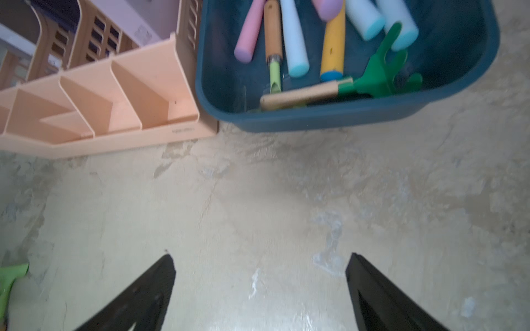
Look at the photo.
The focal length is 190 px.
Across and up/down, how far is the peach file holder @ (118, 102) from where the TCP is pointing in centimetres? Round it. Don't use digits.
twenty-two centimetres to the left, four centimetres up
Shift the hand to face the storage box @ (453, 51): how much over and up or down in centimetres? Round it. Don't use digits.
sixteen centimetres to the right, ten centimetres up
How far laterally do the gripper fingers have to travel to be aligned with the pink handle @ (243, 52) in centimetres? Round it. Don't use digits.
three centimetres to the left
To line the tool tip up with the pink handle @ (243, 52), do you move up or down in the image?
up
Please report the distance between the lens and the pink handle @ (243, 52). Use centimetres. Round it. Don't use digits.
twenty-five centimetres
